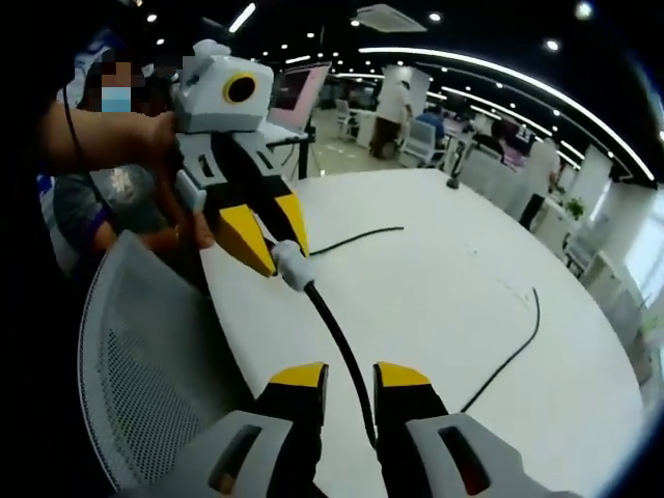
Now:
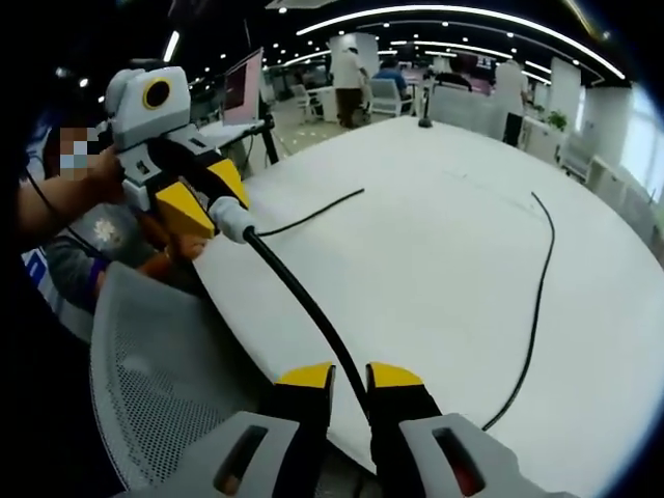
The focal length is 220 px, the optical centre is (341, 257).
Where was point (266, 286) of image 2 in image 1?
[269, 306]
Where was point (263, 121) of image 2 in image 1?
[306, 135]
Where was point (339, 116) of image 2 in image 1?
[371, 144]
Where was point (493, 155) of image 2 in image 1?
[506, 235]
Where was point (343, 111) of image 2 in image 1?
[377, 140]
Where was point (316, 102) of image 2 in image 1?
[355, 123]
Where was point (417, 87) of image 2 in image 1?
[453, 139]
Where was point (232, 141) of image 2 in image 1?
[273, 144]
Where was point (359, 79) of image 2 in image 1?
[401, 114]
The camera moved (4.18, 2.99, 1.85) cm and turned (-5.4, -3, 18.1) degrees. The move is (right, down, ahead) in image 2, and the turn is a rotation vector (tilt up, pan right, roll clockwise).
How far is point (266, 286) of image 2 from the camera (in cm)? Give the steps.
Same point in image 1: (269, 306)
Lens distortion: small
Without the rotation = (269, 306) rotated by (5.4, 3, -18.1) degrees = (298, 302)
Shift in x = 298 - 266 = 32 px
Pixels from centre = 298 - 341 = -43 px
Depth = (focal length · move right - pixels from centre · move ahead) / shift = (220 · 4.18 - (-43) · 1.85) / 32 = (919.6 - (-79.55)) / 32 = 999.15 / 32 = 31.2 cm
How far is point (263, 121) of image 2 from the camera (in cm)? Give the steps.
Same point in image 1: (306, 135)
Lens distortion: too large to triangulate
Estimated depth ≈ 51.3 cm
